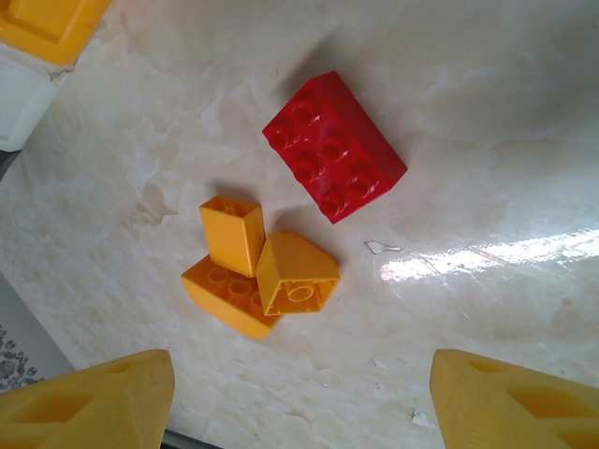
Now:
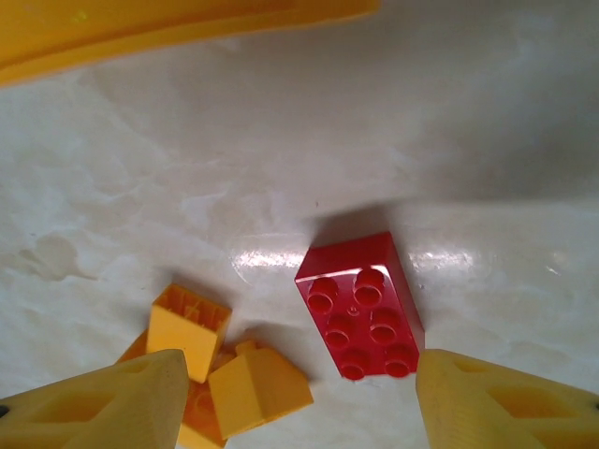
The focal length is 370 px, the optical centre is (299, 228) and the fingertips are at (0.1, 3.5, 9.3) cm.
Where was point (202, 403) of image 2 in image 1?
[254, 297]
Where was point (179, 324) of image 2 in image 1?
[220, 220]
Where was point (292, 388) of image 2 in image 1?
[316, 264]
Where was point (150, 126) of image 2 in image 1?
[167, 63]
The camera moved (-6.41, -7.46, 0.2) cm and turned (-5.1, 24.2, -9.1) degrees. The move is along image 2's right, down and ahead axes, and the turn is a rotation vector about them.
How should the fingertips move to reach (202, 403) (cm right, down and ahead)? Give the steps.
Match in image 1: (254, 297)
Lens distortion: small
Without the rotation = (254, 297) rotated by (5.1, -24.2, 9.1) degrees = (68, 249)
Disparity in y = 249 - 403 = -154 px
Pixels from centre = 249 - 228 = 21 px
Depth = (focal length × move down - pixels from centre × move ahead) / disparity = (370 × (-7.46) - 21 × 0.2) / (-154) = (-2760.2 - 4.2) / (-154) = -2764.4 / (-154) = 18.0 cm
Right of the camera = (x - centre x) × depth / focal length = (202 - 299) × 18.0 / 370 = -4.7 cm
Down from the camera = (y - centre y) × depth / focal length = (403 - 228) × 18.0 / 370 = 8.5 cm
From the fingertips = (right, down, depth) - fingertips = (-4.7, 8.5, 18.0) - (0.1, 3.5, 9.3) = (-4.8, 5.0, 8.7) cm
Would closing now pinch that exact spot? no
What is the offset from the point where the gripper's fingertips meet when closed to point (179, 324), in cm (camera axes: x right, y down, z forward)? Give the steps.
Match in image 1: (220, 220)
Lens distortion: small
Without the rotation = (220, 220) rotated by (5.1, -24.2, 9.1) degrees = (33, 152)
Disparity in y = 152 - 324 = -172 px
Pixels from centre = 152 - 228 = -76 px
Depth = (focal length × move down - pixels from centre × move ahead) / disparity = (370 × (-7.46) - (-76) × 0.2) / (-172) = (-2760.2 - (-15.2)) / (-172) = -2745 / (-172) = 16.0 cm
Right of the camera = (x - centre x) × depth / focal length = (179 - 299) × 16.0 / 370 = -5.2 cm
Down from the camera = (y - centre y) × depth / focal length = (324 - 228) × 16.0 / 370 = 4.2 cm
From the fingertips = (right, down, depth) - fingertips = (-5.2, 4.2, 16.0) - (0.1, 3.5, 9.3) = (-5.3, 0.7, 6.7) cm
Would closing now pinch that exact spot? no
